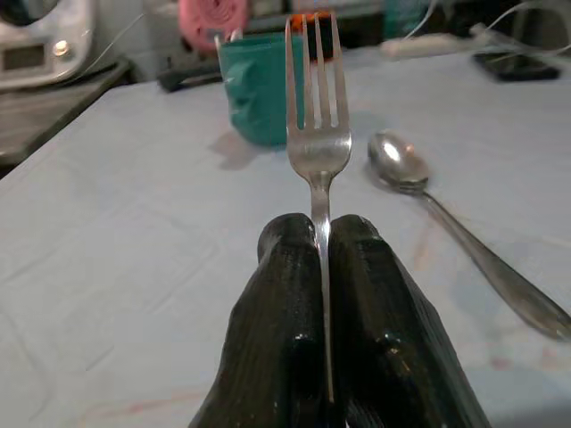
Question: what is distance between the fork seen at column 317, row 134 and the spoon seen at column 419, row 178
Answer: 16.0cm

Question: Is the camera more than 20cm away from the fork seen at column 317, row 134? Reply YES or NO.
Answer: NO

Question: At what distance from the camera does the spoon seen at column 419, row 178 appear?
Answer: 26.1cm

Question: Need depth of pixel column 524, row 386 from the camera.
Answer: 13.6cm

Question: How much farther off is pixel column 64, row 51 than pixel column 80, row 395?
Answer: 62.7cm

